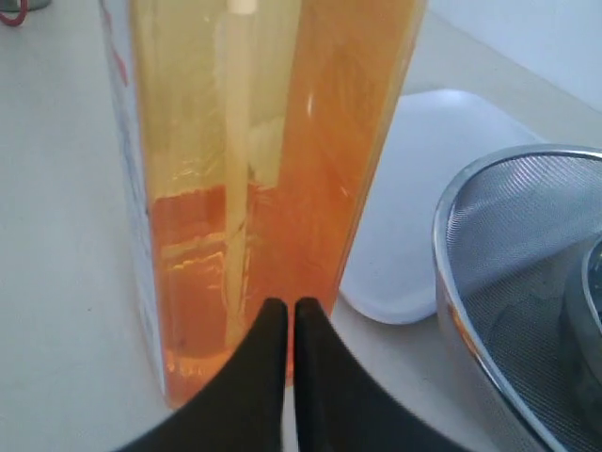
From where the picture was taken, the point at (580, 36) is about 49.5 centimetres away.
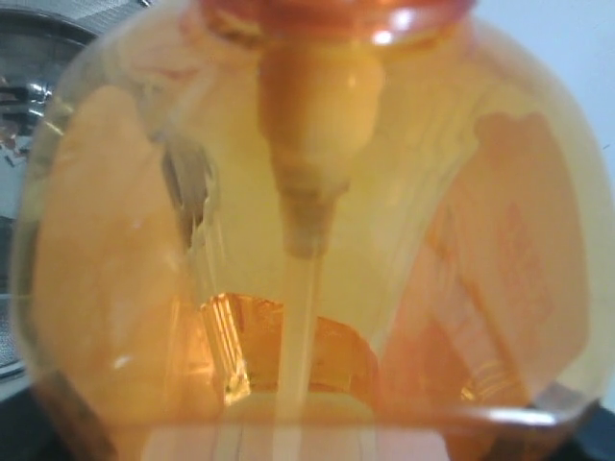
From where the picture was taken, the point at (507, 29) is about 33.3 centimetres away.
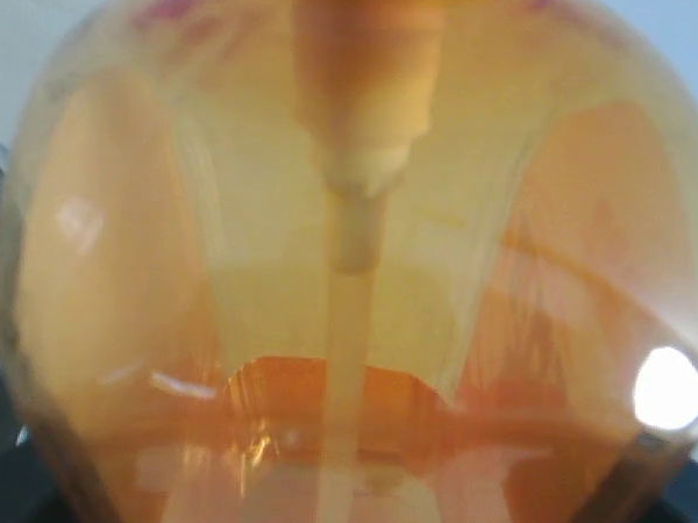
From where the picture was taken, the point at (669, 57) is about 31.5 centimetres away.
